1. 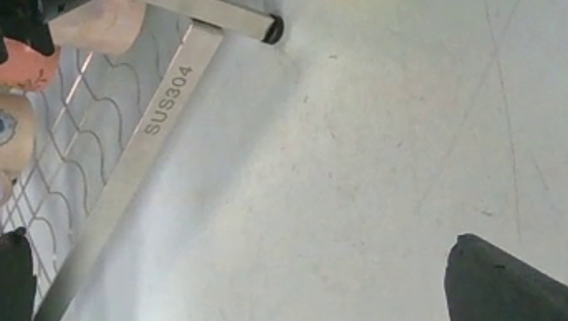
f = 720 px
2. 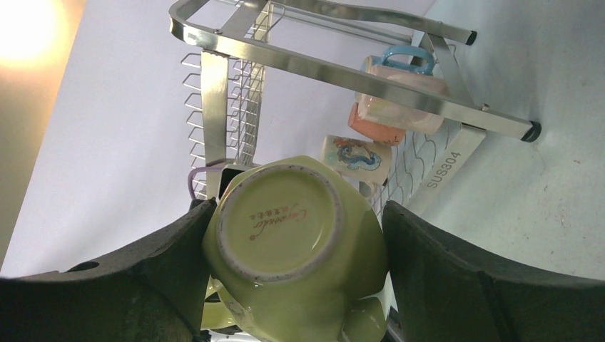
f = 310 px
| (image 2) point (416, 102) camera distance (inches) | 12.8 |
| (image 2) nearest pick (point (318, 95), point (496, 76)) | point (496, 76) |
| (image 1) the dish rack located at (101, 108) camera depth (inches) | 25.4 |
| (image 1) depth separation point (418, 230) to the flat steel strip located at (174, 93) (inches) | 3.5 |
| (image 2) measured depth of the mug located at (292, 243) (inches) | 4.1 |
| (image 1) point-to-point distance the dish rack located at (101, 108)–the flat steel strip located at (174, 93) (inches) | 5.2 |
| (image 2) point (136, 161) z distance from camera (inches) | 33.6 |
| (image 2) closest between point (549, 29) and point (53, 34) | point (549, 29) |
